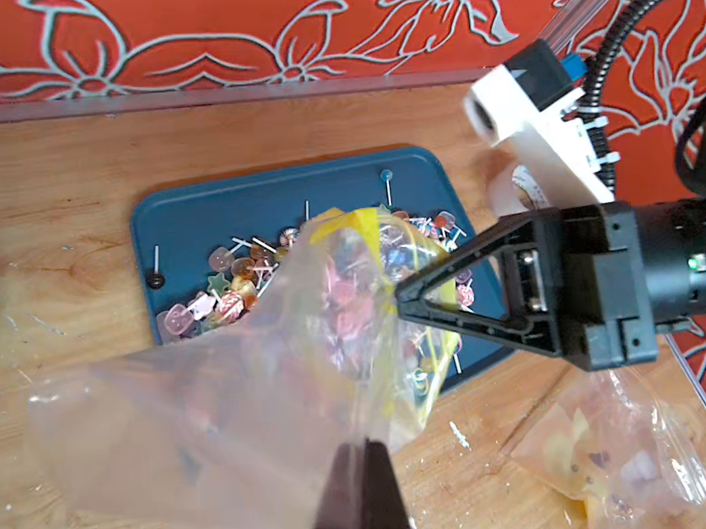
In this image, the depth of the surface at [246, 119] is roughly 52 centimeters.
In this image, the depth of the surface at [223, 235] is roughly 46 centimeters.
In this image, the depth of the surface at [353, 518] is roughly 8 centimeters.
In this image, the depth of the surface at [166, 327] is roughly 41 centimeters.
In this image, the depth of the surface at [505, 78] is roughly 23 centimeters.
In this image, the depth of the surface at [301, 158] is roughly 53 centimeters.
